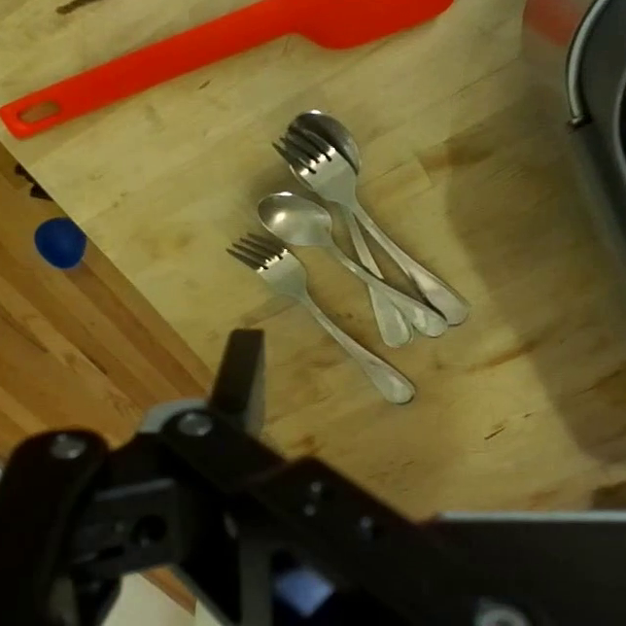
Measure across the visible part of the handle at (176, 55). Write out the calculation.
Physical span ≈ 17.1 cm
Edge pixels: (5, 124), (288, 11)
Span in the image = √((288 − 5)² + (124 − 11)²) = 305 px
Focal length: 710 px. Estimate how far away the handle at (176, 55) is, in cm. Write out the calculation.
Depth = focal length × physical span / span in the image = 710 × 17.1 / 305 = 39.8 cm
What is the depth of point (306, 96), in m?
0.409
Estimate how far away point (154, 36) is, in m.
0.386
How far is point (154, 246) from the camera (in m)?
0.460
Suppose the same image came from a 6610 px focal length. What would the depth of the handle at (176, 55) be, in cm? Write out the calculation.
Depth = focal length × physical span / span in the image = 6610 × 17.1 / 305 = 370.6 cm
